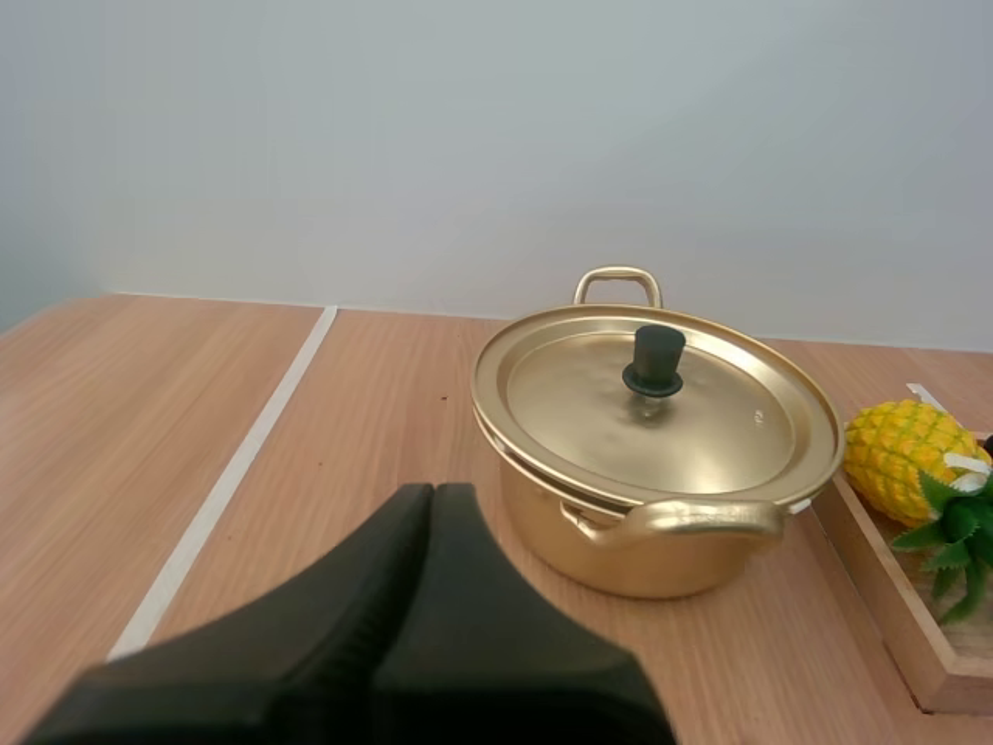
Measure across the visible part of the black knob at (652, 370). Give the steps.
Physical span ≈ 3.4 cm
Endpoints: (651, 396), (656, 325)
Span in pixels = √((656 - 651)² + (396 - 325)²) = 71 px
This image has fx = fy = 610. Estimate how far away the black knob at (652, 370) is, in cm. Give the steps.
Distance from the camera = focal length × physical span / span in pixels = 610 × 3.4 / 71 = 29.2 cm
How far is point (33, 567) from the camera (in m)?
0.267
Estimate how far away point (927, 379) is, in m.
0.457
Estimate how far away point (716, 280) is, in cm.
47.5
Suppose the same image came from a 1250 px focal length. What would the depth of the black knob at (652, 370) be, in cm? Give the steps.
Distance from the camera = focal length × physical span / span in pixels = 1250 × 3.4 / 71 = 59.9 cm
